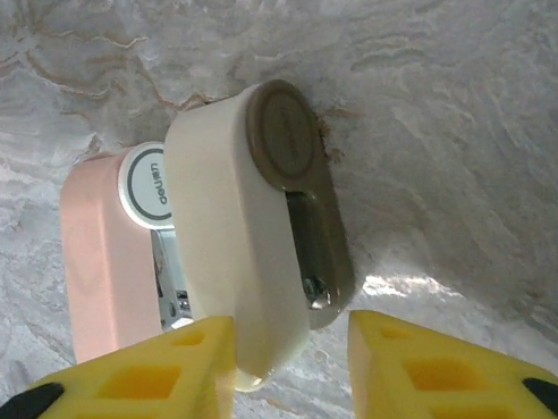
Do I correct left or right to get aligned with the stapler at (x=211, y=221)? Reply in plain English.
To reach the stapler at (x=211, y=221), the hand has to go left.
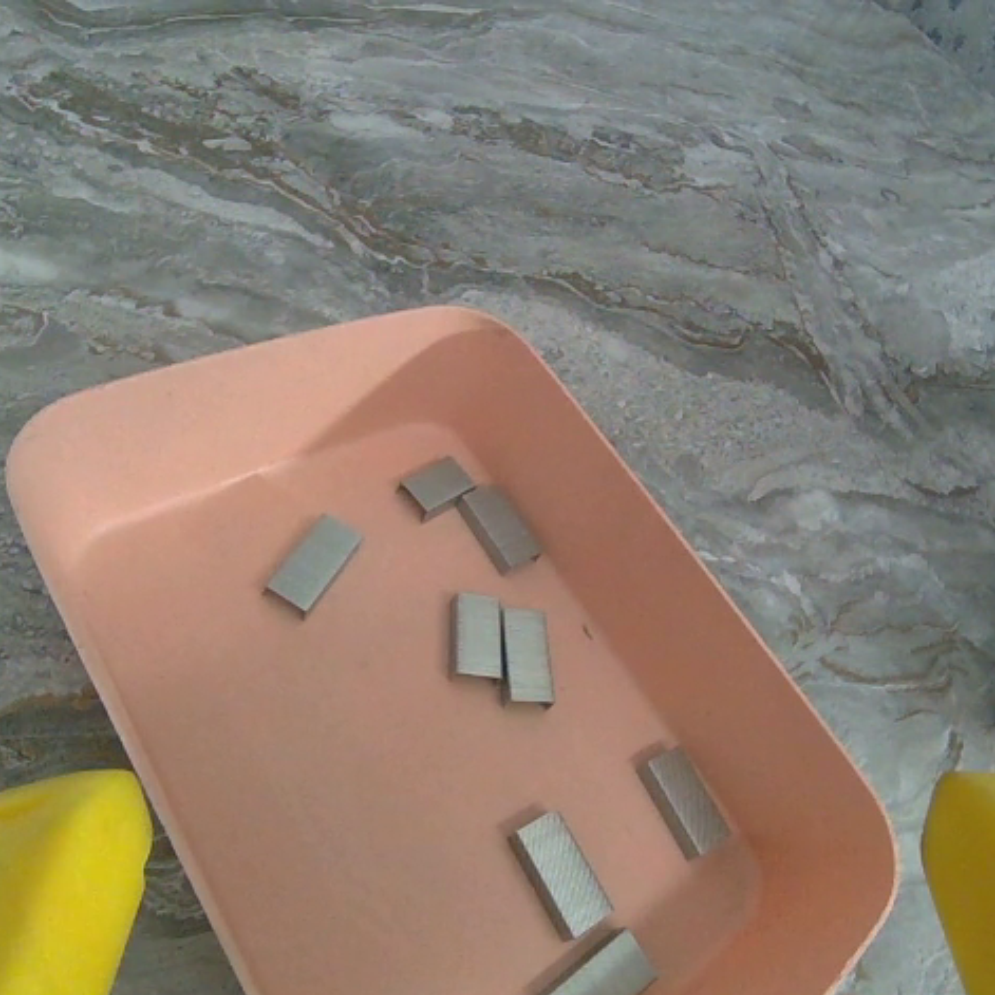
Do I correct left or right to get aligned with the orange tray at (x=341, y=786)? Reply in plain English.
To reach the orange tray, the hand has to go left.
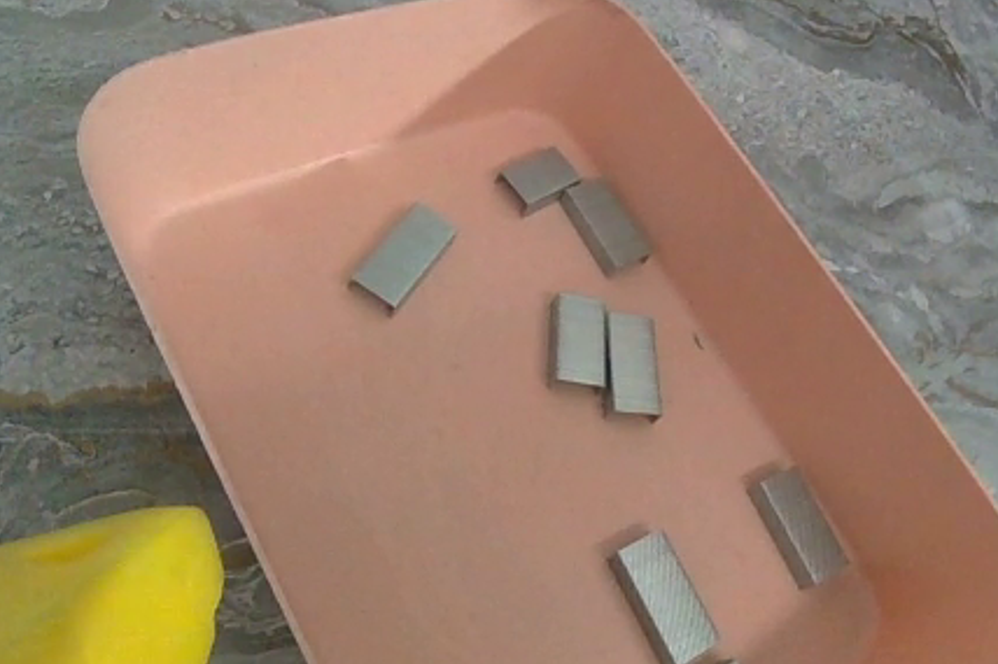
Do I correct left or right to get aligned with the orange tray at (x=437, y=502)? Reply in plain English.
To reach the orange tray, the hand has to go left.
